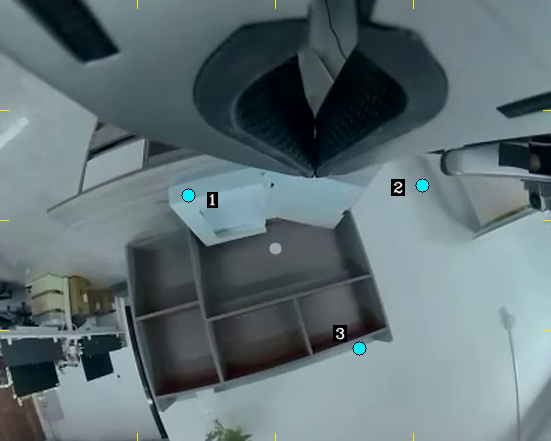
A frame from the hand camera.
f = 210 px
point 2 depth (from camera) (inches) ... 43.3
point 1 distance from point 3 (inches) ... 32.4
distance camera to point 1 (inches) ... 21.2
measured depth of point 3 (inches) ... 27.4
